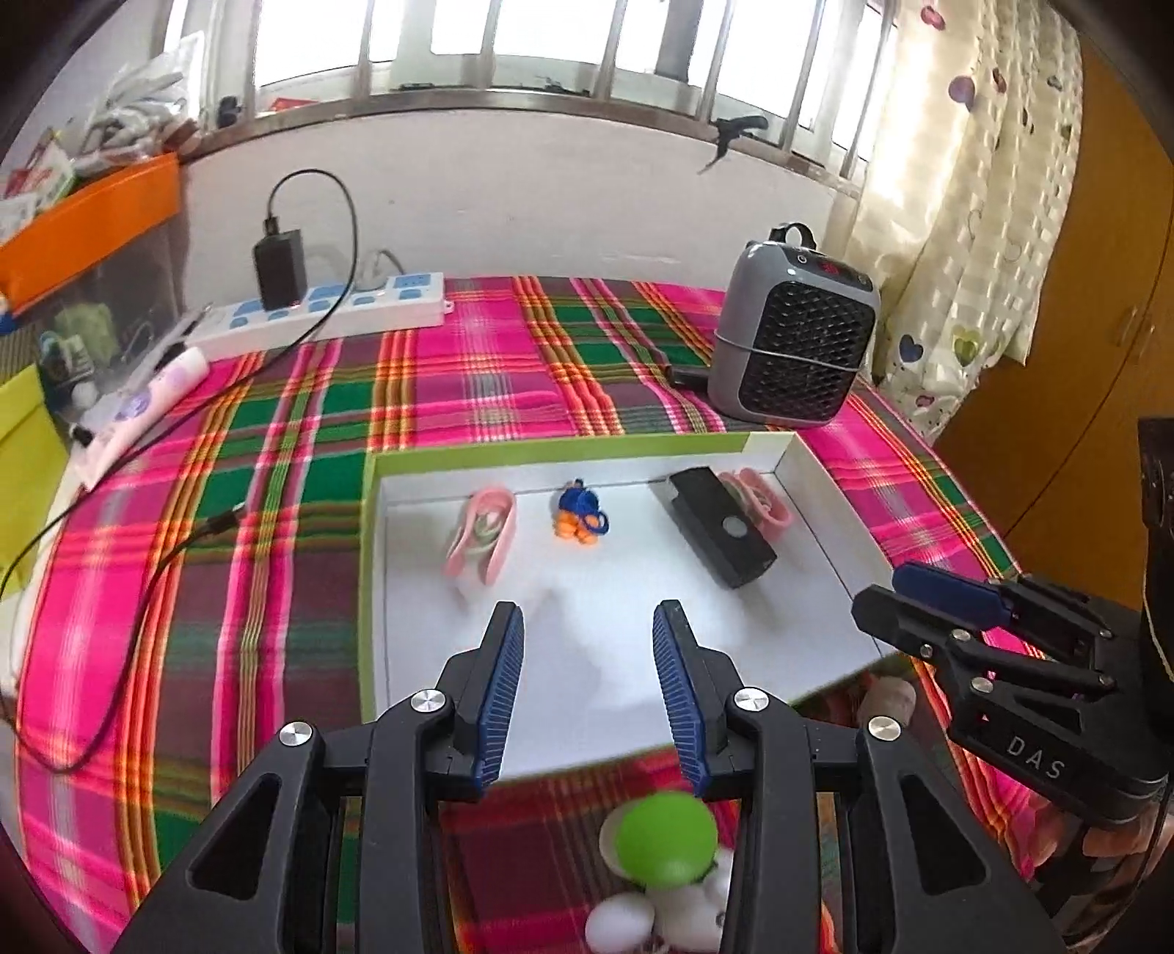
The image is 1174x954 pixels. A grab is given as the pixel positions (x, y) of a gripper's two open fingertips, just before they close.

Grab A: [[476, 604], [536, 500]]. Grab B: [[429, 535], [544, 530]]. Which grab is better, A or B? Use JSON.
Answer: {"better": "B", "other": "blocked"}

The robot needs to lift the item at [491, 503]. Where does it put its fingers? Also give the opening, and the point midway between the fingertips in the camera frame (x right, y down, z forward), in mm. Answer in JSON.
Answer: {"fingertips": [[443, 528], [531, 555]], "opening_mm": 44, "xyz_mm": [-47, 20, 207]}

